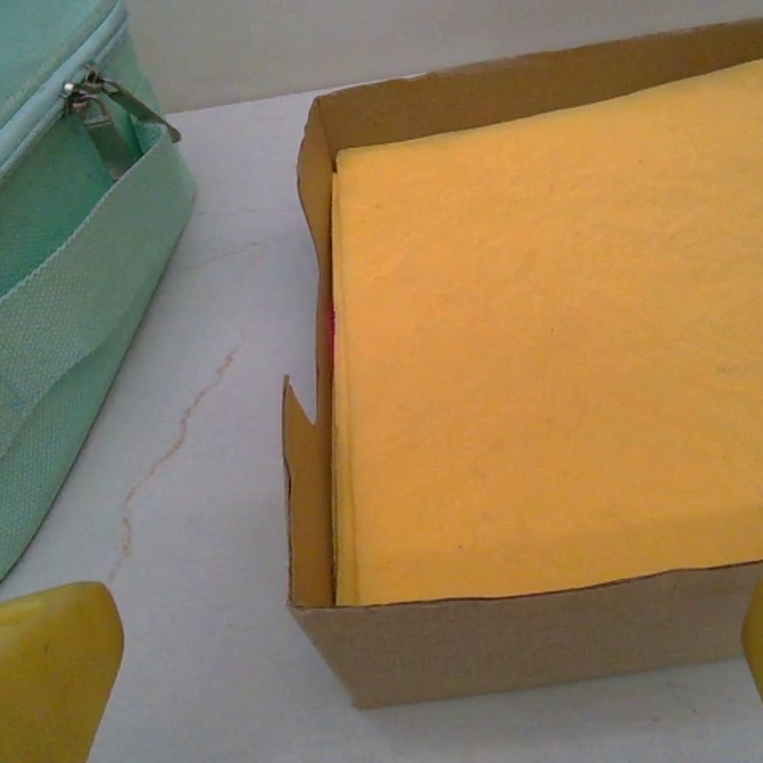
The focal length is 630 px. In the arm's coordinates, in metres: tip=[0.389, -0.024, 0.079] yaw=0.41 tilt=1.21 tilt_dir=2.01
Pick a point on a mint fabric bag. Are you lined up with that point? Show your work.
Mint fabric bag: at (5, 318)
Spot straight below the gripper: (460, 733)
Error right in the image ≈ -0.120 m
Error up in the image ≈ 0.093 m
Image right, in the arm's axes = (cos(yaw), sin(yaw)) = (cos(0.41), sin(0.41)) = (0.917, 0.399)
Image up, in the arm's axes = (-sin(yaw), cos(yaw)) = (-0.399, 0.917)
Move = error right * image right + error up * image up = -0.120 * (0.917, 0.399) + 0.093 * (-0.399, 0.917) = (-0.147, 0.037) m
New position = tip + move = (0.389, -0.024) + (-0.147, 0.037) = (0.242, 0.013) m
Distance to move = sqrt((-0.147)^2 + 0.037^2) = 0.152 m
Lined up (within 0.02 m)? 0.152 >= 0.02, so no
